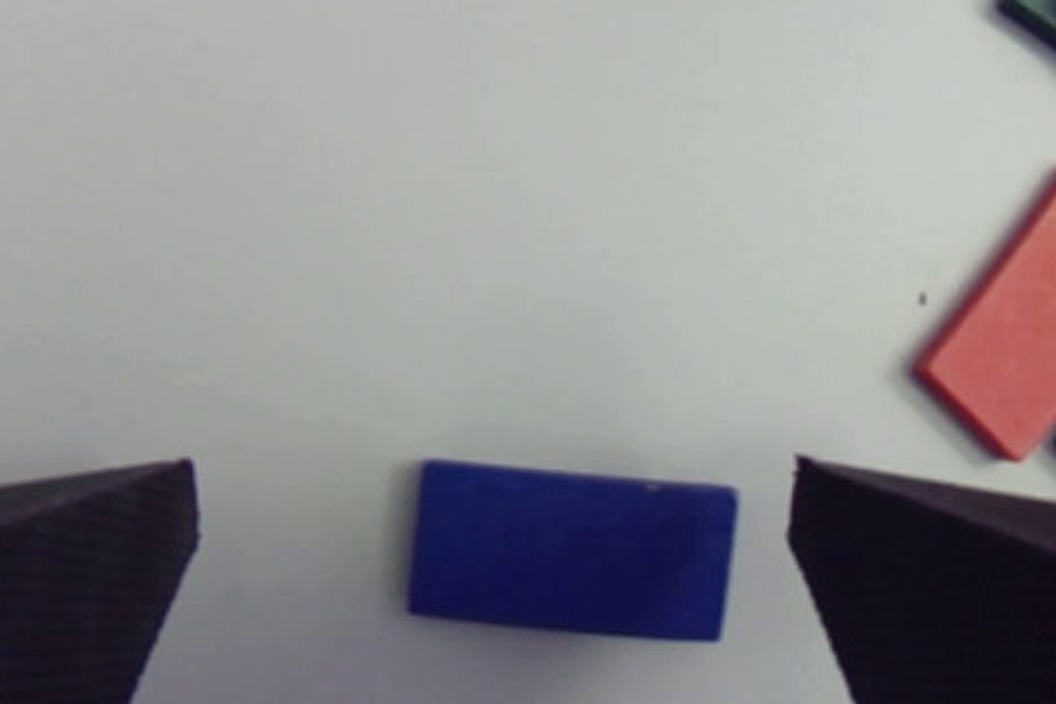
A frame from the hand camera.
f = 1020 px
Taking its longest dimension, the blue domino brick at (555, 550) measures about 1.7 inches.
